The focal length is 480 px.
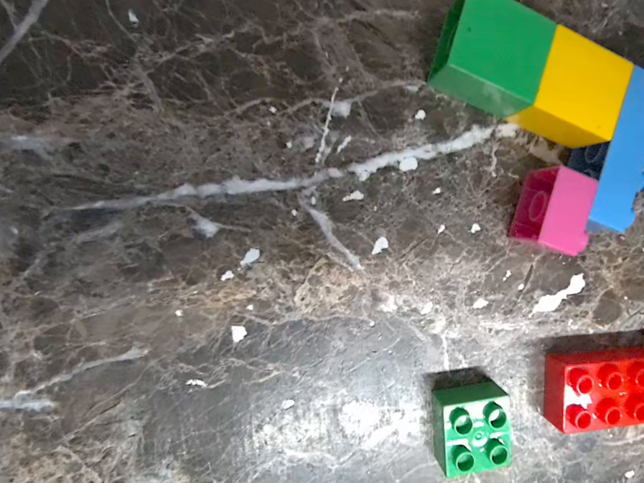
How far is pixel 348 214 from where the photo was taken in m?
0.213

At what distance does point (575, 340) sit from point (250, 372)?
155mm

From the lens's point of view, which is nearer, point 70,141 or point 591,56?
point 591,56

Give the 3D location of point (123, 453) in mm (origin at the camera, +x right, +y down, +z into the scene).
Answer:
(-77, 82, 214)

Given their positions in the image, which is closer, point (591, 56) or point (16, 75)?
point (591, 56)

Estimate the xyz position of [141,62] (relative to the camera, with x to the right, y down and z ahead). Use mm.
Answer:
(-64, -62, 209)

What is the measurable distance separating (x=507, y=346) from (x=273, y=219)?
121 millimetres

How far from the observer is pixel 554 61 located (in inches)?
7.16

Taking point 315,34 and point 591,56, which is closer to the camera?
point 591,56

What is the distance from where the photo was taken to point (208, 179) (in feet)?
0.692

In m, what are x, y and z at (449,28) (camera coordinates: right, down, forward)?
(0.053, -0.081, 0.195)

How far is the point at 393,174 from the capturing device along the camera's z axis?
0.213 metres

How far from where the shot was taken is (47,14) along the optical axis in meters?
0.207

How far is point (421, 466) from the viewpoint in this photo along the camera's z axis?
21.9 cm

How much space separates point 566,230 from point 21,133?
210 mm

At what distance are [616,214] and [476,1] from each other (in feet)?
0.325

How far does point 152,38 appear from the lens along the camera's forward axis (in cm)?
20.8

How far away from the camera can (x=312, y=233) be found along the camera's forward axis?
21.3 cm

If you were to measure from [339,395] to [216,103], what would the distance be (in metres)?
0.124

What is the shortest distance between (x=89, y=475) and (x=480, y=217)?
0.192m

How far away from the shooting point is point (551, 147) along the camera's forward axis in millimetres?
215
